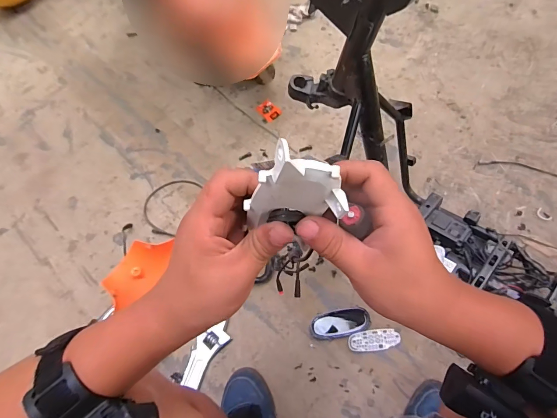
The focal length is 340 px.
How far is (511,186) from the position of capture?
2.728 feet

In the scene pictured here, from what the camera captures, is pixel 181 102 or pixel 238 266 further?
pixel 181 102

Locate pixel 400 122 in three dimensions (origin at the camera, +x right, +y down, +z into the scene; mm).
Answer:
(259, -183, 696)

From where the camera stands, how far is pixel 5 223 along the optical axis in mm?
999

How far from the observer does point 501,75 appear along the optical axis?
973mm

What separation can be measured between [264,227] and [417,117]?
2.858ft

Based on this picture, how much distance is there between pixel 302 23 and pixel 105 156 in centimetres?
76.6

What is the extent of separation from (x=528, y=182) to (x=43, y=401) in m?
1.02

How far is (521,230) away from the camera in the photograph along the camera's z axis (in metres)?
0.78

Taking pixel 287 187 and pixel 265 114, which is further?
pixel 265 114

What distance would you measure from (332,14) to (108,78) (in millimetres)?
972

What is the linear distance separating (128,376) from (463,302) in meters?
0.25

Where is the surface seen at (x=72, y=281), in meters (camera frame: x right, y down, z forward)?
(-0.505, 0.180, 0.897)

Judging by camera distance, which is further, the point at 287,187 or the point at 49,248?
the point at 49,248

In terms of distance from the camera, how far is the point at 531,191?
816 millimetres

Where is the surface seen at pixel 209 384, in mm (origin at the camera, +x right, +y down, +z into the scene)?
(-142, 372, 738)

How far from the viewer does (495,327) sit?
225 mm

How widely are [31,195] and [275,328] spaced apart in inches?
31.58

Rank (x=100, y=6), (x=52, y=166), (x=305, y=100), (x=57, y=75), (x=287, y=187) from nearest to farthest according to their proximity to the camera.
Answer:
(x=287, y=187), (x=305, y=100), (x=52, y=166), (x=57, y=75), (x=100, y=6)

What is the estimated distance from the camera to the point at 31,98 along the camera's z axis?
1.22 m

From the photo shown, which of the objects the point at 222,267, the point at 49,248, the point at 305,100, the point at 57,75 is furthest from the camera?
the point at 57,75

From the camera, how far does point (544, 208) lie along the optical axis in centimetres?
79.2

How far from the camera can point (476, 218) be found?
74.0 cm
